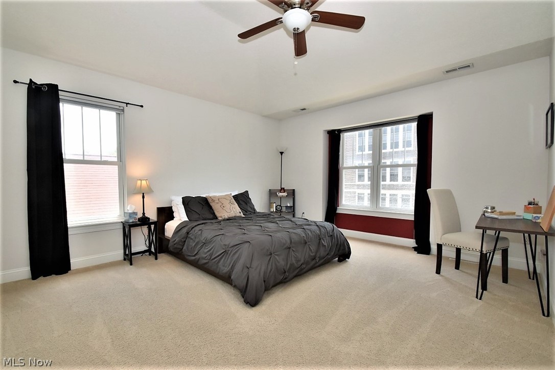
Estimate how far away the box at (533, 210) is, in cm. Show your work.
Edge pixels: (523, 209), (541, 209)
Physical size ≈ 19.4 cm
Size in pixels = 541 - 523 = 18 px
Focal length ≈ 230 px
Depth = focal length * physical size / size in pixels = 230 * 19.4 / 18 = 247.9 cm
